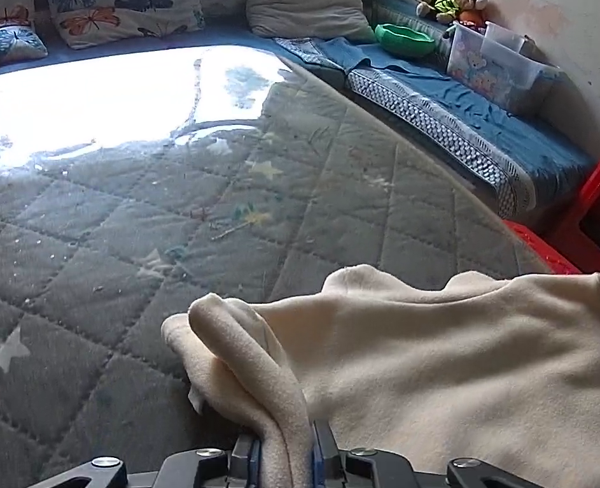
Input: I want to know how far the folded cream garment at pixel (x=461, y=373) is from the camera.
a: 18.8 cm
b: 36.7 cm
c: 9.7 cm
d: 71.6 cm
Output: a
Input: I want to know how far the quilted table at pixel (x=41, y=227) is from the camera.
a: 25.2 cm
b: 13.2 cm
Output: a
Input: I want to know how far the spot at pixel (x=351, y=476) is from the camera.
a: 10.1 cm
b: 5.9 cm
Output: a
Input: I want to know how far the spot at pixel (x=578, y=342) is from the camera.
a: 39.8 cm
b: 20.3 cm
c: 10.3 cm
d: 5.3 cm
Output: b
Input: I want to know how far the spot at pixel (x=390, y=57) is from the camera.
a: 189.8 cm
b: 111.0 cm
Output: a
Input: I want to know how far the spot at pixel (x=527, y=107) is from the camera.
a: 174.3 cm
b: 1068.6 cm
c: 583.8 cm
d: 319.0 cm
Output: a
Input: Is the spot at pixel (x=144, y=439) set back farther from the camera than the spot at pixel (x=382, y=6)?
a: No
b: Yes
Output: a
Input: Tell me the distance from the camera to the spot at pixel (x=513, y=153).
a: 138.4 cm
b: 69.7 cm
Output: a
